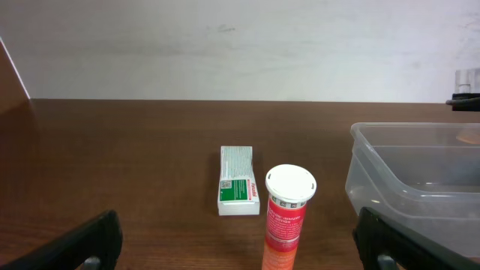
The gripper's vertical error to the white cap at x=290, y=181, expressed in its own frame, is 3cm down.
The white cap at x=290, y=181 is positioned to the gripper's right.
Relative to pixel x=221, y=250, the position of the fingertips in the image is higher.
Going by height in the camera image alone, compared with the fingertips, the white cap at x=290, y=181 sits higher.
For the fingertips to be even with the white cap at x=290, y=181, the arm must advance 6cm.
